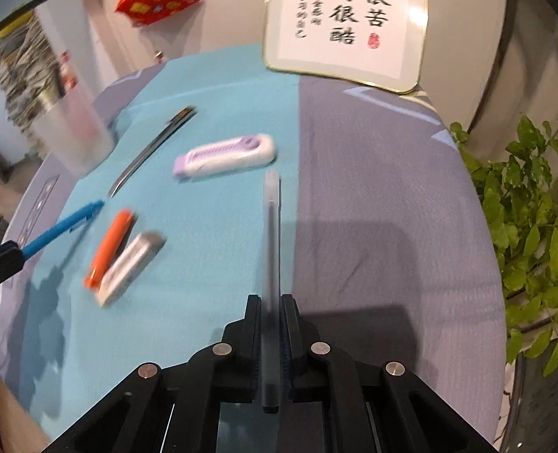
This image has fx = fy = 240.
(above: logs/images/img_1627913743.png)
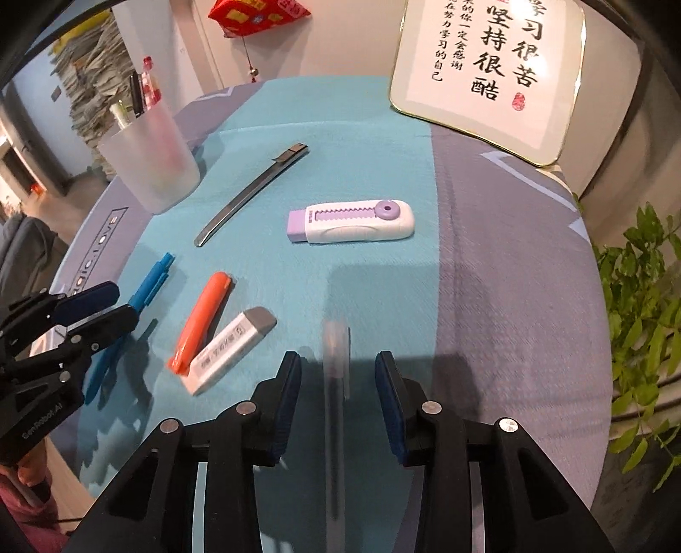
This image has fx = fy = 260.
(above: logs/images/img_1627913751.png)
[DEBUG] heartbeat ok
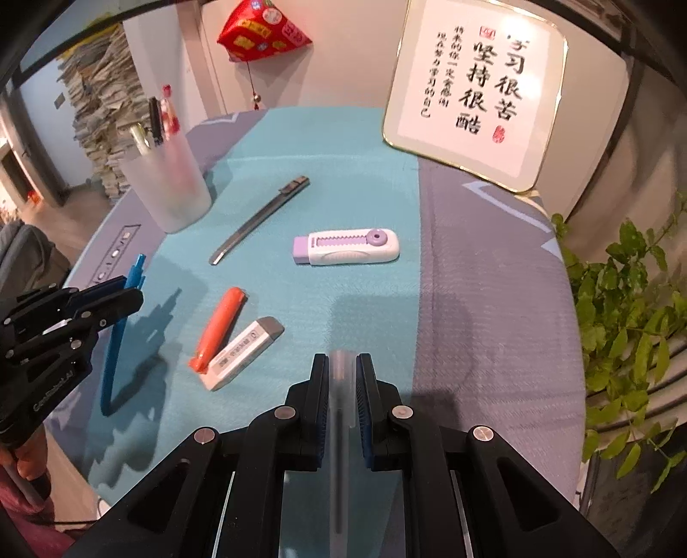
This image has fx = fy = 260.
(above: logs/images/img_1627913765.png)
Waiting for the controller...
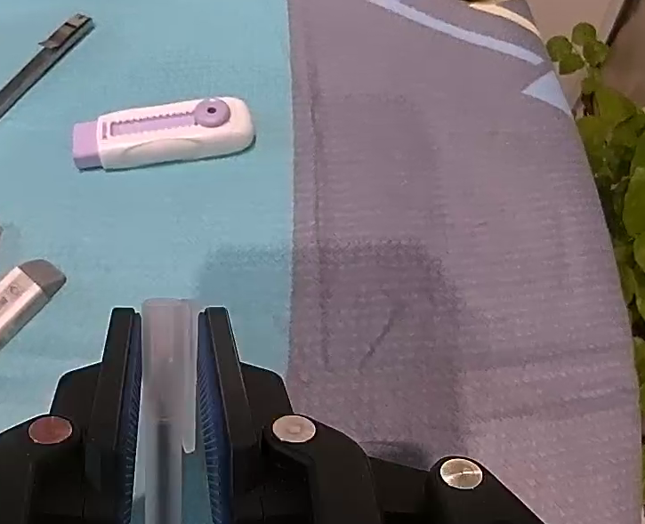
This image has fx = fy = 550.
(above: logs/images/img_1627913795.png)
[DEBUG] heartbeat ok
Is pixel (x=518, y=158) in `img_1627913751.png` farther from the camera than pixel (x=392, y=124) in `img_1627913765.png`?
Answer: no
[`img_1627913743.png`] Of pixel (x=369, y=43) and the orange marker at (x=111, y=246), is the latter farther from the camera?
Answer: no
